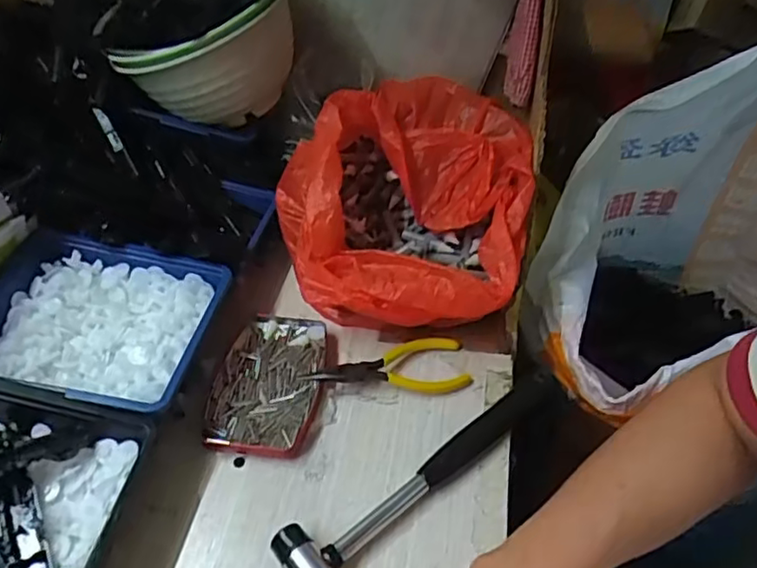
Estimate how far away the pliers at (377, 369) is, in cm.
48.3
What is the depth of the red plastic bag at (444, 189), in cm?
54.1
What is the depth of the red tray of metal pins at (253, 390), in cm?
48.2
